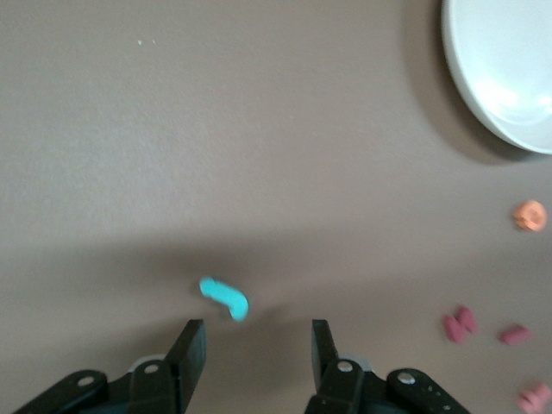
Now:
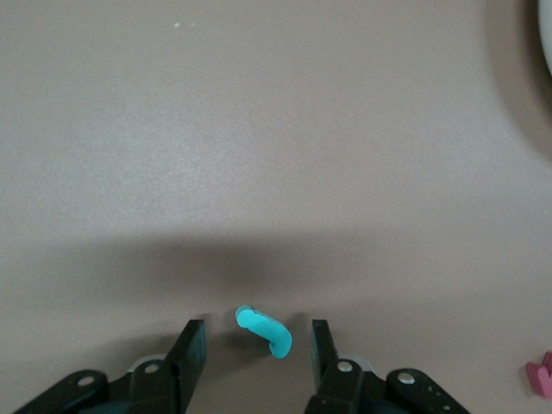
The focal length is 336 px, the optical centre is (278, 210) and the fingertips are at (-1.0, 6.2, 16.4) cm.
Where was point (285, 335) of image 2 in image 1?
[242, 299]
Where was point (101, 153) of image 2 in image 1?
[77, 153]
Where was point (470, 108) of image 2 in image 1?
[391, 108]
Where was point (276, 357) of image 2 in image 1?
[235, 319]
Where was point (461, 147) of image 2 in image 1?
[385, 142]
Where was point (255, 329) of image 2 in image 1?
[216, 296]
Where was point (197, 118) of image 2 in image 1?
[161, 122]
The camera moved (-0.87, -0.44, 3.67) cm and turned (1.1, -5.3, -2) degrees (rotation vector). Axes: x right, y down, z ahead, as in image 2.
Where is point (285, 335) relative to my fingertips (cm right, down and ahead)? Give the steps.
In image 1: (242, 299)
Lens distortion: small
Without the rotation = (242, 299) rotated by (-1.1, 5.3, 2) degrees = (270, 305)
Parallax in y = 305 − 335 = -30 px
Pixels from centre = 305 − 210 = 95 px
Depth = (focal length × move down − pixels from centre × move ahead) / parallax = (336 × (-0.44) − 95 × 3.67) / (-30) = (-147.84 − 348.65) / (-30) = -496.49 / (-30) = 16.5 cm
Right of the camera = (x − centre x) × depth / focal length = (285 − 278) × 16.5 / 336 = 0.3 cm
Down from the camera = (y − centre y) × depth / focal length = (335 − 210) × 16.5 / 336 = 6.1 cm
Offset = (right, down, depth) − fingertips = (0.3, 6.1, 16.5) − (-1.0, 6.2, 16.4) = (1.3, -0.1, 0.1) cm
Would closing now pinch that exact spot? yes
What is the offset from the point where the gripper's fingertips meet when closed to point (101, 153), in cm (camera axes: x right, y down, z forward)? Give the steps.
In image 1: (77, 153)
Lens distortion: small
Without the rotation = (77, 153) rotated by (-1.1, 5.3, 2) degrees = (119, 156)
Parallax in x = 119 − 101 = 18 px
Pixels from centre = 119 − 278 = -159 px
Depth = (focal length × move right − pixels from centre × move ahead) / parallax = (336 × (-0.87) − (-159) × 3.67) / 18 = (-292.32 − (-583.53)) / 18 = 291.21 / 18 = 16.2 cm
Right of the camera = (x − centre x) × depth / focal length = (101 − 278) × 16.2 / 336 = -8.5 cm
Down from the camera = (y − centre y) × depth / focal length = (153 − 210) × 16.2 / 336 = -2.7 cm
Offset = (right, down, depth) − fingertips = (-8.5, -2.7, 16.2) − (-1.0, 6.2, 16.4) = (-7.5, -8.9, -0.2) cm
Would closing now pinch that exact spot? no
